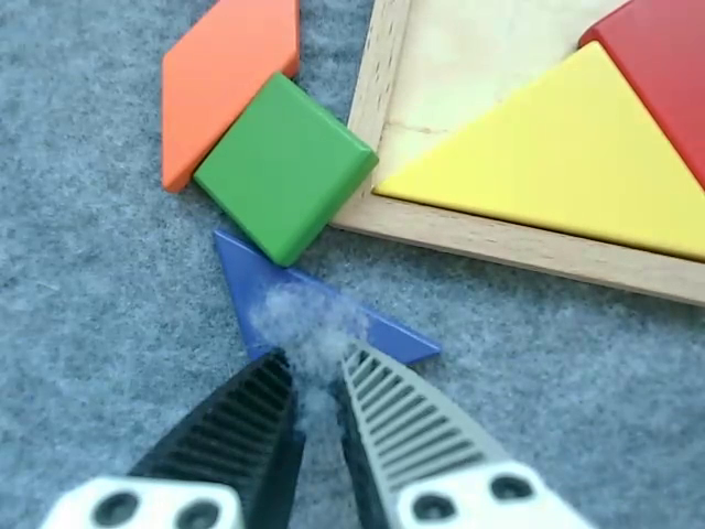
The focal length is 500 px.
depth at the green square at <283, 165>:
12.0cm
the point at <679, 119> z distance from camera:
12.1cm
the green square at <283, 165> to the darker blue triangle at <277, 291> straight line:
3.1cm
the darker blue triangle at <277, 291> distance from viewpoint:
12.2cm
